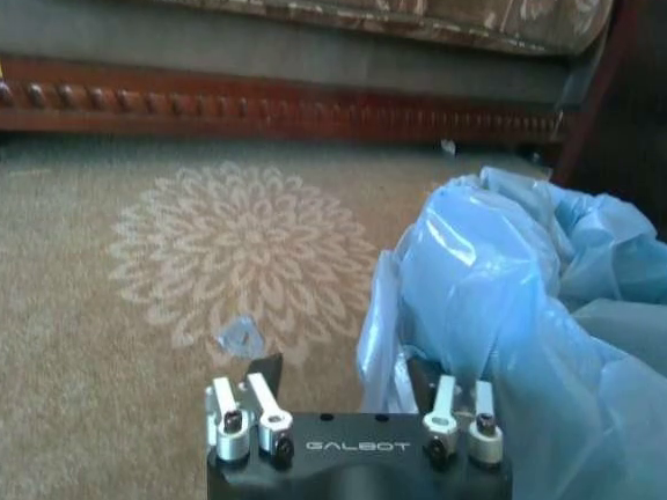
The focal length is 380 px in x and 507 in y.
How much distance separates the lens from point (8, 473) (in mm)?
339

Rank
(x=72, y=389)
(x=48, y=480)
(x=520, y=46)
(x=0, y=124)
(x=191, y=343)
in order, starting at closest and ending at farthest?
(x=48, y=480), (x=72, y=389), (x=191, y=343), (x=0, y=124), (x=520, y=46)

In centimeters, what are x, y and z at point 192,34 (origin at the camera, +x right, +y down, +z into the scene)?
(-23.6, -27.2, 62.3)

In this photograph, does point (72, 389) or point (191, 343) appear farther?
point (191, 343)

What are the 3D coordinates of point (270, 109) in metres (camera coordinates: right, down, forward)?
(-0.123, -0.205, 0.725)

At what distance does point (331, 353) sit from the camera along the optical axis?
0.520 meters

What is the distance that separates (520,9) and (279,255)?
2.118ft

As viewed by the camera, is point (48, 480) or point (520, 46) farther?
point (520, 46)

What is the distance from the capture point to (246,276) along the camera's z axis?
582mm

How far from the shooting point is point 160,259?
1.853 feet

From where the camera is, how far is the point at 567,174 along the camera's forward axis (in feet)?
2.064

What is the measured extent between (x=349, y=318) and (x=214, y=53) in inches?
16.38

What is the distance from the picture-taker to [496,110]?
1011mm

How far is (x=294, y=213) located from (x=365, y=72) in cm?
27.9

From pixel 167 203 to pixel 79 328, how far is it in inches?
9.78

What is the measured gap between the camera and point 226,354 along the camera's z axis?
0.477m

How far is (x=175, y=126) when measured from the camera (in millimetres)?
662

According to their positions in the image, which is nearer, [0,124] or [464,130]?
[0,124]

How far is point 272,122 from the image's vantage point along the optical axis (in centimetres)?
73.6

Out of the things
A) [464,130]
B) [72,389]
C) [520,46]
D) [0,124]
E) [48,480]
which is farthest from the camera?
[464,130]

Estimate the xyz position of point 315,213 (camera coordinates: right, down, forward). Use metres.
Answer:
(-0.036, -0.055, 0.747)

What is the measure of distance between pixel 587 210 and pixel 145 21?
0.626 meters

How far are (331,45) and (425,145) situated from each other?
49.4 centimetres
